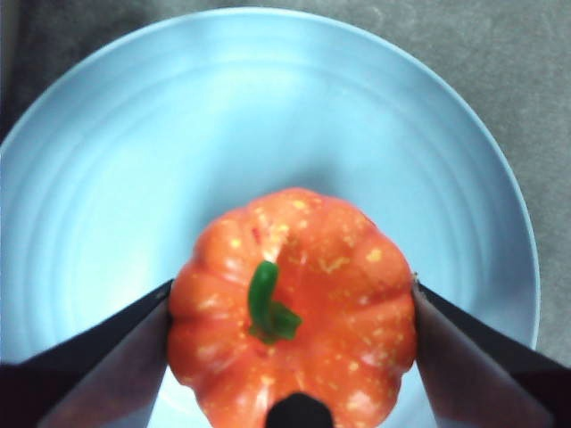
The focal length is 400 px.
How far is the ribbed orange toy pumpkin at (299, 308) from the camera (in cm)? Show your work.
Real size ≈ 6.8 cm
Endpoints: (169, 308), (413, 308)
Size in the image = 413 - 169 = 244 px
Distance from the camera = focal length * real size / size in the image = 400 * 6.8 / 244 = 11.1 cm
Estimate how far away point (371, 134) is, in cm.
16.7
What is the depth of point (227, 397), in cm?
9.9
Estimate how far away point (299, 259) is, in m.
0.109
